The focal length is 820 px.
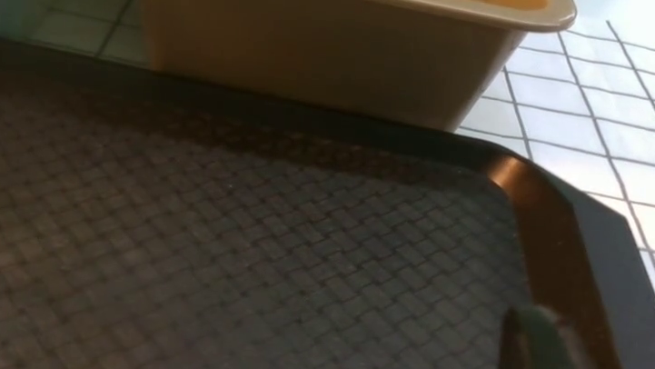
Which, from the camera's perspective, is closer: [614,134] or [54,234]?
[54,234]

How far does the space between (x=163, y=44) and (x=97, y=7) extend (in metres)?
0.098

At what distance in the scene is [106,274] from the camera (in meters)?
0.317

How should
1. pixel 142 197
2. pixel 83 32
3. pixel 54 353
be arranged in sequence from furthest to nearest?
pixel 83 32, pixel 142 197, pixel 54 353

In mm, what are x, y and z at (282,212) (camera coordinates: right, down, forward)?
(-20, 12, 367)

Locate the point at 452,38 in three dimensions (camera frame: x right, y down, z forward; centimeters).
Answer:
(6.0, -7.0, 38.9)

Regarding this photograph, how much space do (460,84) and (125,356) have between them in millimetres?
218

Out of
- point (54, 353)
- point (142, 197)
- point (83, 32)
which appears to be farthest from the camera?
point (83, 32)

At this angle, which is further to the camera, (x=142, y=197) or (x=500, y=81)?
(x=500, y=81)

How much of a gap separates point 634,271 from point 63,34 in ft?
1.048

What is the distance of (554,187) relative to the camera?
39.3 centimetres

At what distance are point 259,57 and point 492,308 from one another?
168mm

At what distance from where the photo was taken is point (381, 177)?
1.316 feet

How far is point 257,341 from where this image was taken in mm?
305

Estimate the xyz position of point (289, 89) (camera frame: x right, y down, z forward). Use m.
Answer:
(-0.020, -0.050, 0.429)

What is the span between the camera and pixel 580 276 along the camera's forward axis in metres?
0.349

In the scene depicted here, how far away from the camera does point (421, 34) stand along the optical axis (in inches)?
15.29

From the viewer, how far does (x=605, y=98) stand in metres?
0.533

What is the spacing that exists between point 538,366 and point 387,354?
23.7 cm

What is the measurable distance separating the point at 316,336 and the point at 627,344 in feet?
0.397

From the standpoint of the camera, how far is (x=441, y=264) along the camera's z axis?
36.0 centimetres

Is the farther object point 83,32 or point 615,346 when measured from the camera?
point 83,32

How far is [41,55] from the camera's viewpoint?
0.406m
